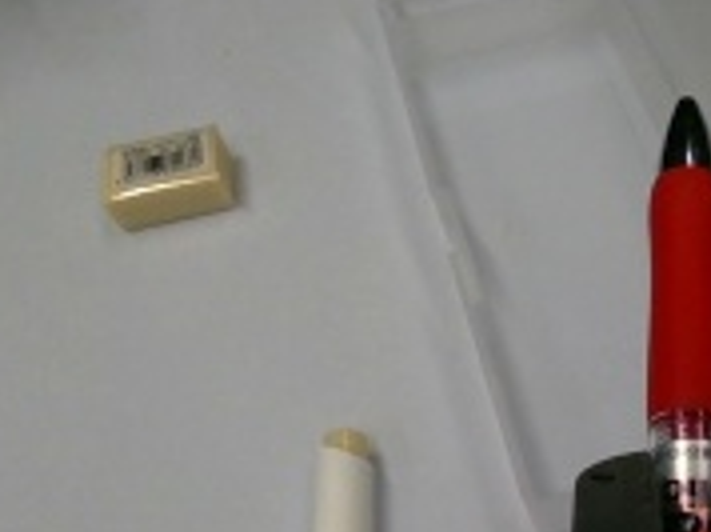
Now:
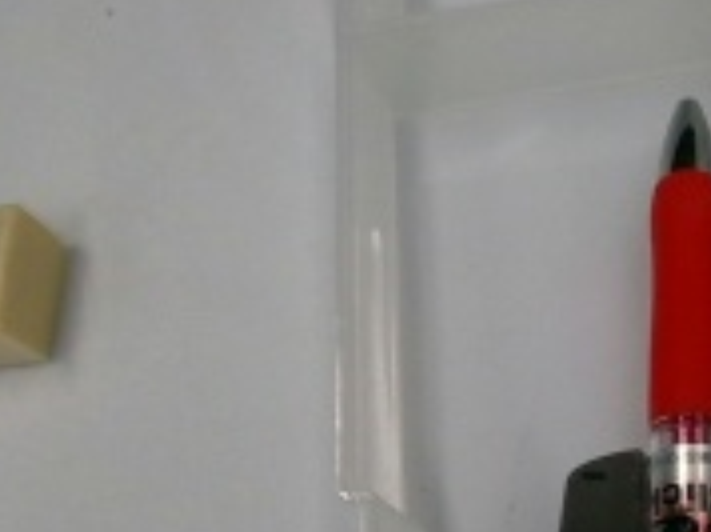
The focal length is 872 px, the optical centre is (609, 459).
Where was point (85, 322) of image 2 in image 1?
[252, 187]
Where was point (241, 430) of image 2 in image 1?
[355, 218]
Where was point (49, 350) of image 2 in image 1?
[235, 201]
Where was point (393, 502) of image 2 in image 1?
[445, 232]
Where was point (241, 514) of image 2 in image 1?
[364, 251]
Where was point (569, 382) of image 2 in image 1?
[526, 172]
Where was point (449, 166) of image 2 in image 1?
[443, 95]
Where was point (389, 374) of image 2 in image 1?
[431, 183]
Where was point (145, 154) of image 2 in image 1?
[268, 112]
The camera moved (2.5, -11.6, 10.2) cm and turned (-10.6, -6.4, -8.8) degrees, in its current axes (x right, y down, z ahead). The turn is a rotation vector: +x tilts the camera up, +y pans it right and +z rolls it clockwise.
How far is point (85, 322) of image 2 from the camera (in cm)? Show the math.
Match in image 1: (252, 187)
Lens distortion: small
Without the rotation = (252, 187) rotated by (10.6, 6.4, 8.8) degrees = (396, -37)
Shift in y = -37 − 322 = -359 px
Pixels from centre = -37 − 459 = -496 px
Depth = (focal length × move down − pixels from centre × move ahead) / shift = (872 × (-11.6) − (-496) × 10.2) / (-359) = (-10115.2 − (-5059.2)) / (-359) = -5056 / (-359) = 14.1 cm
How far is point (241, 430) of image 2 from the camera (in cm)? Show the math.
Match in image 1: (355, 218)
Lens distortion: small
Without the rotation = (355, 218) rotated by (10.6, 6.4, 8.8) degrees = (497, 10)
Shift in y = 10 − 430 = -420 px
Pixels from centre = 10 − 459 = -449 px
Depth = (focal length × move down − pixels from centre × move ahead) / shift = (872 × (-11.6) − (-449) × 10.2) / (-420) = (-10115.2 − (-4579.8)) / (-420) = -5535.4 / (-420) = 13.2 cm
